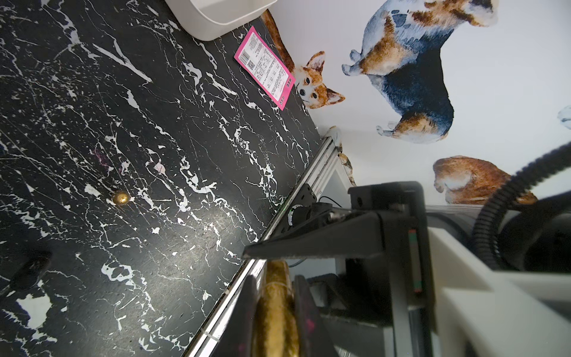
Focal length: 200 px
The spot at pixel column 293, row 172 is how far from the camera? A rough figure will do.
56 centimetres
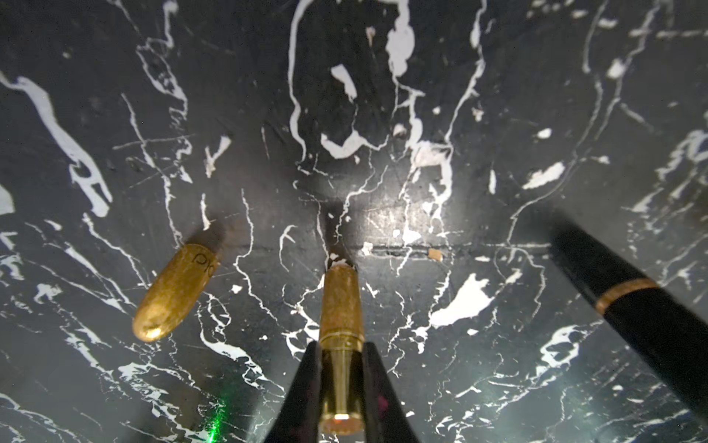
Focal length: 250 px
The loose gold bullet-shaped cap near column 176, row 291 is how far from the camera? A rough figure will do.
10 centimetres
